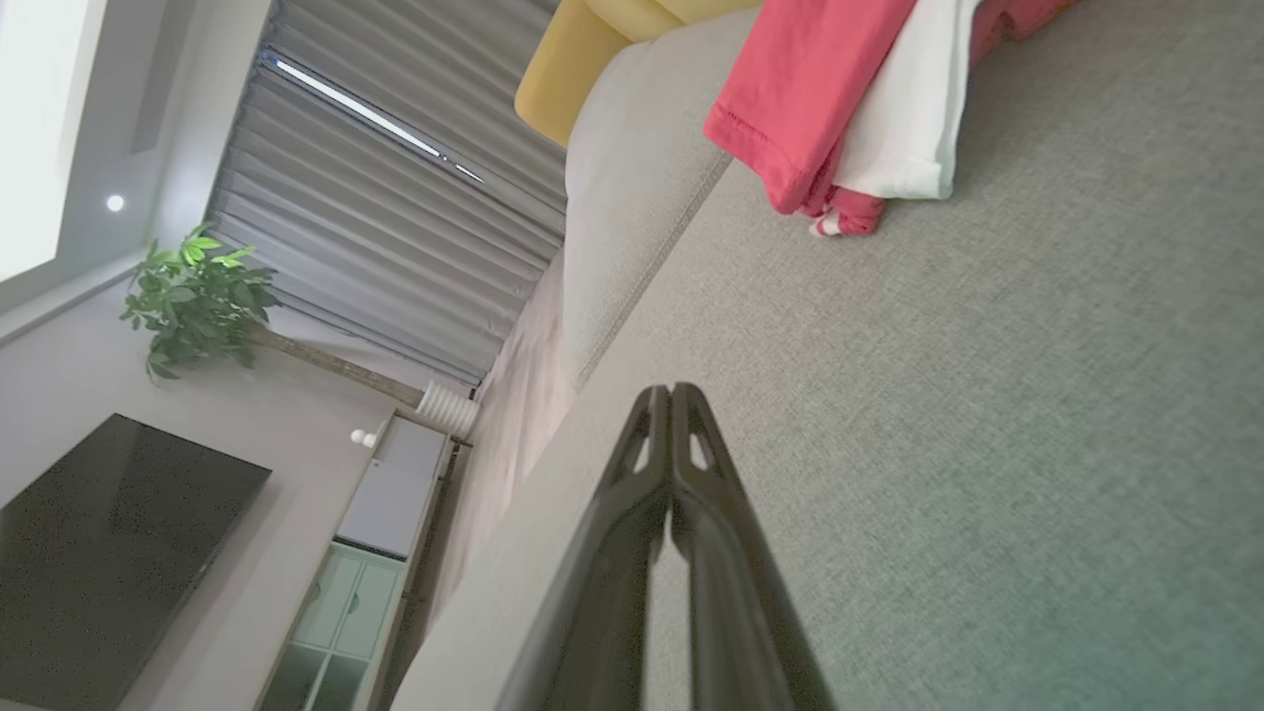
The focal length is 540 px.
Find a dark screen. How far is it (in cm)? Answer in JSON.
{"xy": [93, 546], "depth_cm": 189.5}
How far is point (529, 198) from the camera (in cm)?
352.4
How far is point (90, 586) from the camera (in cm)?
179.7
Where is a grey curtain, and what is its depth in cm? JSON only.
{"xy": [385, 190], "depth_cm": 338.1}
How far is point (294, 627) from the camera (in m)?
1.870
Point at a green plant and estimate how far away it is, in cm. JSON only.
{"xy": [196, 298], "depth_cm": 267.9}
